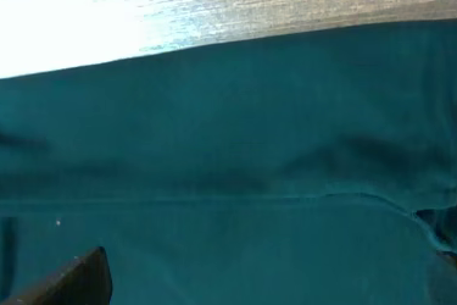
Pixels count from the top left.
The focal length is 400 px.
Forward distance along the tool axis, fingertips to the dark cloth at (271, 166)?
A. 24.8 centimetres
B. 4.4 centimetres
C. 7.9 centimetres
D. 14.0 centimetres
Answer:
D
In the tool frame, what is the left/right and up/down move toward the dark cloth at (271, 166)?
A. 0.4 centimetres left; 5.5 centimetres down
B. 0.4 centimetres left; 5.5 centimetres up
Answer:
A
